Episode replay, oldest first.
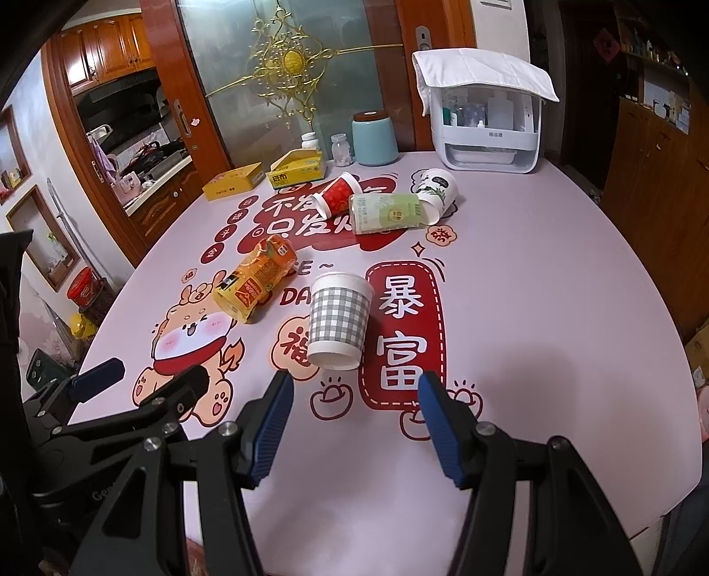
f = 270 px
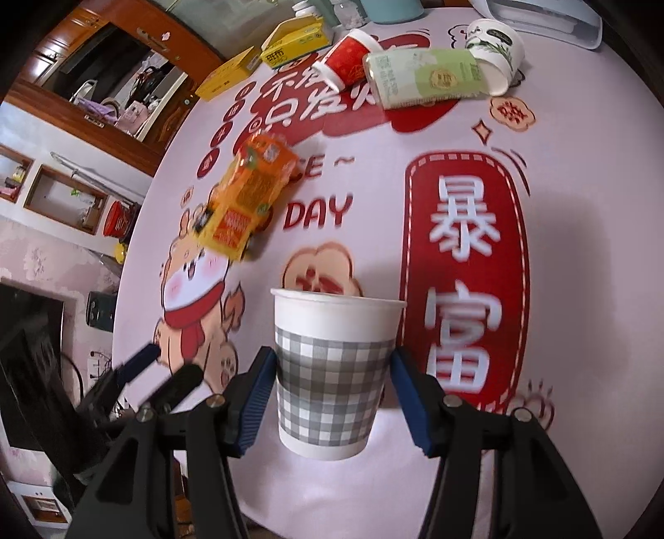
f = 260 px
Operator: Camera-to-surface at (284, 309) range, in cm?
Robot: 11.0 centimeters.
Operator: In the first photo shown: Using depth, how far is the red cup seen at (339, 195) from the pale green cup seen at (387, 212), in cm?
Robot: 11.2 centimeters.
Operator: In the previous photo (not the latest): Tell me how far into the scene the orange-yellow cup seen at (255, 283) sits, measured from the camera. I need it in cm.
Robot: 33.4 centimeters.
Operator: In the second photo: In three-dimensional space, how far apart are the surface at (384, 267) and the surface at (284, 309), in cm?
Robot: 10.0 centimeters.
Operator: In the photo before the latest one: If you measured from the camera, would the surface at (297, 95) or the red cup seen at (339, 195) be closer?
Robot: The red cup seen at (339, 195).
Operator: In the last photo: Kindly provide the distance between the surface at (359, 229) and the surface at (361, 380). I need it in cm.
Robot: 13.0 centimeters.
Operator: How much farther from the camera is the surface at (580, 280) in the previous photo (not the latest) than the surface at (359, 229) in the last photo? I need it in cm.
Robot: 9.5 centimeters.
